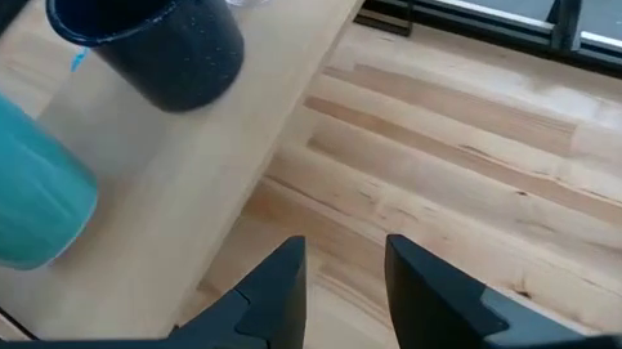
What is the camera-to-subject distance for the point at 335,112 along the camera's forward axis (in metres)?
0.452

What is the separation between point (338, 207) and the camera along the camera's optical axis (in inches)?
16.25

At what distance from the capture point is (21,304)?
0.918ft

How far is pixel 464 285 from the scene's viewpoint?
0.074 meters

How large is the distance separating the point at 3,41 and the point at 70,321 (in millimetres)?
534

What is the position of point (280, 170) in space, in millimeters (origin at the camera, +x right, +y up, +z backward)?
(-32, 4, -441)

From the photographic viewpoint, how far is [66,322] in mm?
268

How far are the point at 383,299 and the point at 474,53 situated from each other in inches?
10.77

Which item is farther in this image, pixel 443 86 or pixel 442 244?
pixel 443 86

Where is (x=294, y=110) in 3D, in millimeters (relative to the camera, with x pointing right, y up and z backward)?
(-12, 45, -294)

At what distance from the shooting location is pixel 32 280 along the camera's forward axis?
0.935ft

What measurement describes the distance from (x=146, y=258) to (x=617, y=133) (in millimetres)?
416

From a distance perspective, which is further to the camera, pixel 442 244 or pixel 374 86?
pixel 374 86

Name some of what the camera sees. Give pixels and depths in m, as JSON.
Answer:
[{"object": "black speckled mug", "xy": [148, 26], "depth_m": 0.222}]

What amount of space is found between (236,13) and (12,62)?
0.444 m

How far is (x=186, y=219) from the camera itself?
0.910 ft

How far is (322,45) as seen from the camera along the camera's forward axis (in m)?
0.305

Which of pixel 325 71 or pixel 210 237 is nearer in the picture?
pixel 210 237
